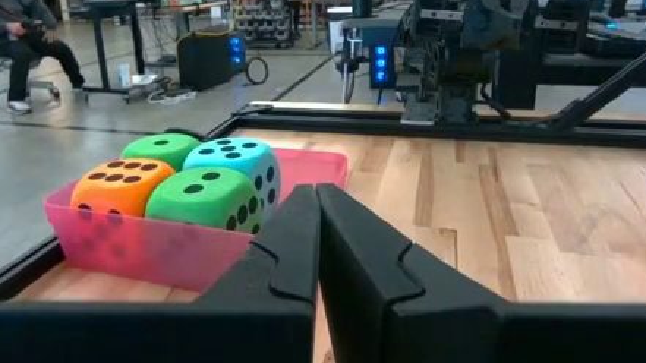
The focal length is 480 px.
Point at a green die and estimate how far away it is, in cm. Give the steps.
Position in the image: (205, 196)
Edges: (156, 188), (258, 203)
Size in pixels = √((258 − 156)² + (203 − 188)²) = 103 px
True size ≈ 8.9 cm
Depth = focal length × true size / size in pixels = 480 × 8.9 / 103 = 41.5 cm
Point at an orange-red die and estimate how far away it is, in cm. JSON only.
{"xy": [114, 188], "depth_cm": 41.7}
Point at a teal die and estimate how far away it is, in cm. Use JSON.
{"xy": [245, 155], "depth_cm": 47.8}
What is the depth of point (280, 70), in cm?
517.9
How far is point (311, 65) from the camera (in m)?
5.235
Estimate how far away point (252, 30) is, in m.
5.777
